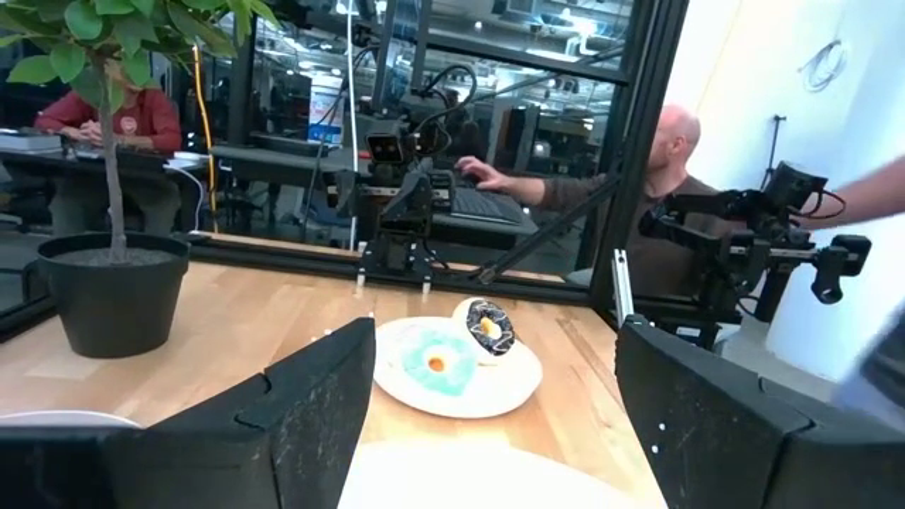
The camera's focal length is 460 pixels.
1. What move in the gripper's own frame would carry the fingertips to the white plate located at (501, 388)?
right: 3.6 cm; down: 24.1 cm; forward: 31.8 cm
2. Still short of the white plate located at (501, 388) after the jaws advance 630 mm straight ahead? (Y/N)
N
